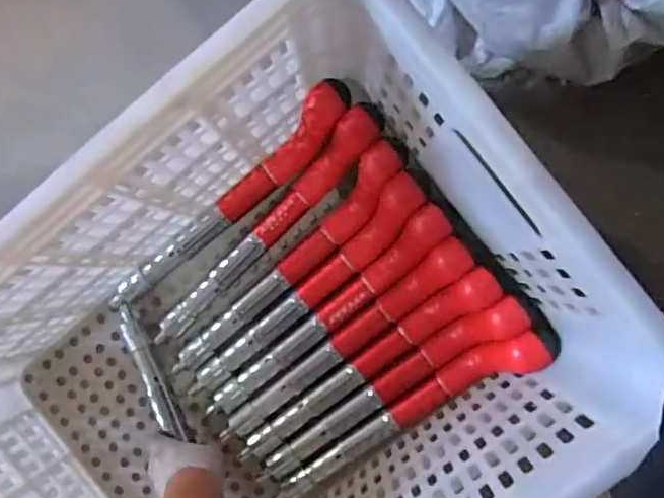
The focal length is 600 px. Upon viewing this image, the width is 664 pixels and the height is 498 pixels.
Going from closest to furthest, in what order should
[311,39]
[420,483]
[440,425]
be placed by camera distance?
[311,39] < [420,483] < [440,425]

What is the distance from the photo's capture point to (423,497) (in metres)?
0.47

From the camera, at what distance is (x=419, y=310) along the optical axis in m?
0.61

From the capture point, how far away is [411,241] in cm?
56.8

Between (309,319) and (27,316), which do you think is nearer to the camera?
(27,316)

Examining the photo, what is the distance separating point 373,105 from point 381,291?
0.607 ft

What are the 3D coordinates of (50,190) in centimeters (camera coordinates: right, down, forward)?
(-17.7, -3.7, 36.8)

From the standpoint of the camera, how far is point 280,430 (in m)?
0.63

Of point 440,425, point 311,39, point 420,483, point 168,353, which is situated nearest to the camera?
point 311,39

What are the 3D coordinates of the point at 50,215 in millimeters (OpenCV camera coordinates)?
(-185, -22, 384)

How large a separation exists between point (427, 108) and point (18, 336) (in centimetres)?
42.6

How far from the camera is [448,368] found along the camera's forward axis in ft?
2.03

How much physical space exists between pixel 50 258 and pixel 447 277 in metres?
0.34

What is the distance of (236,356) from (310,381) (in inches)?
3.33

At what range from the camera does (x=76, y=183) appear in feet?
1.22

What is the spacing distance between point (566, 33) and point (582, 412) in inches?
11.86

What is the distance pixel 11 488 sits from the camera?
543 millimetres

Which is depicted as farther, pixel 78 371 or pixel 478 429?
pixel 78 371

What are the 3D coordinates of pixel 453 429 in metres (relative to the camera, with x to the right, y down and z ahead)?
(0.113, 0.169, 0.559)

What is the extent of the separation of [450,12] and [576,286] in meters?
0.29

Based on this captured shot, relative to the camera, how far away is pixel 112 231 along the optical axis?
49.1 centimetres

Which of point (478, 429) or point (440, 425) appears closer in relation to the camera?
point (478, 429)

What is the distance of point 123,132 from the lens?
36.8 cm
